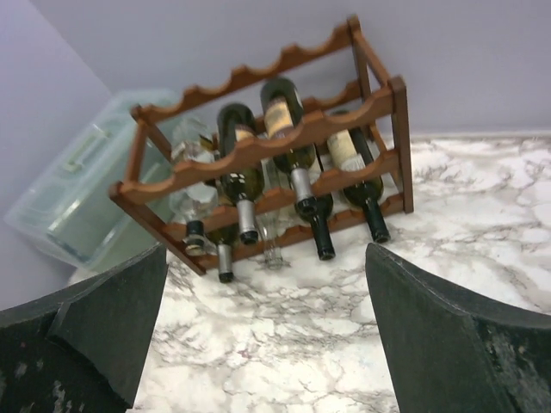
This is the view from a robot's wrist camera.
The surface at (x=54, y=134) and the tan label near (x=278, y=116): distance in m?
About 0.578 metres, straight-line.
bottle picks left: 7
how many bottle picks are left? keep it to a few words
7 bottle picks
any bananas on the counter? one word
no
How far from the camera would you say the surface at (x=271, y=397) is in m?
Looks like 0.503 metres.
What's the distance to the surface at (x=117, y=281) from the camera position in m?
About 0.105 metres from the camera.
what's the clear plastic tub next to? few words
the wooden rack
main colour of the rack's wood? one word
brown
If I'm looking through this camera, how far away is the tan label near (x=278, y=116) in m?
Estimated at 0.578 metres.
